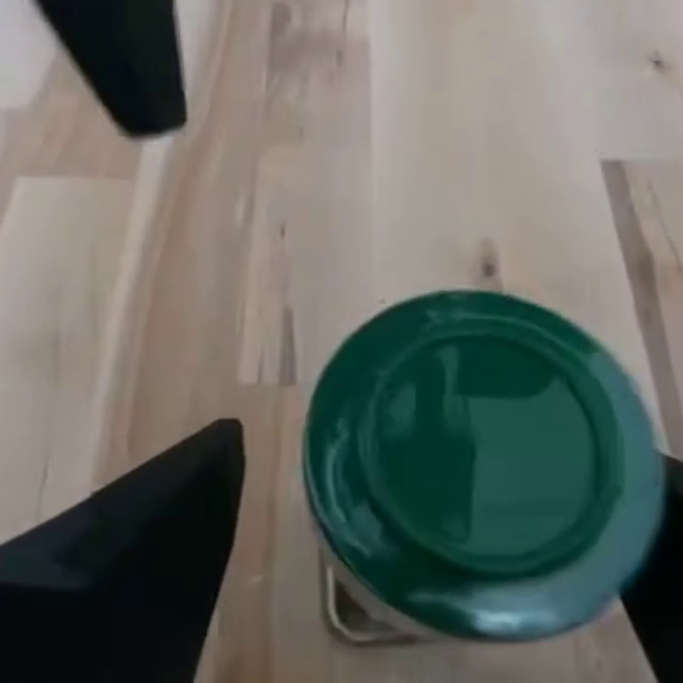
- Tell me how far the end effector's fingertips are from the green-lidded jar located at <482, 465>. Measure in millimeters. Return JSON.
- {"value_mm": 37}
